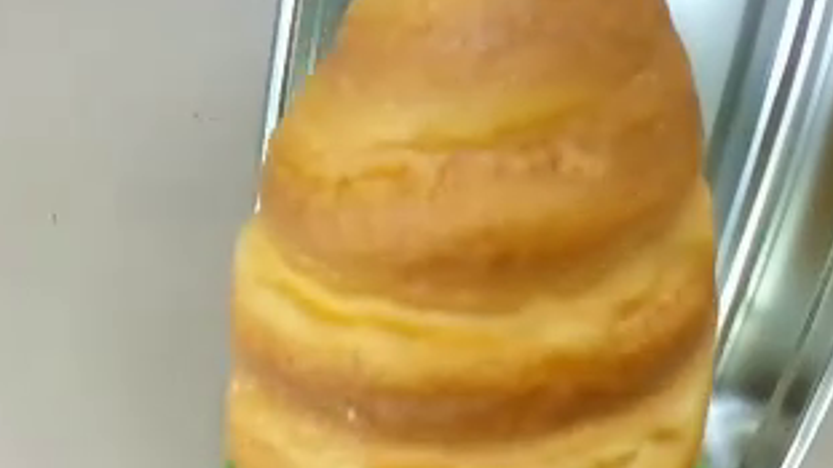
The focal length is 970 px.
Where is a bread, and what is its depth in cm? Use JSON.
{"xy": [472, 300], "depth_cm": 9.2}
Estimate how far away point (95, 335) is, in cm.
26.6
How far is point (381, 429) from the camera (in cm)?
9.6
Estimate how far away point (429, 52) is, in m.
0.091
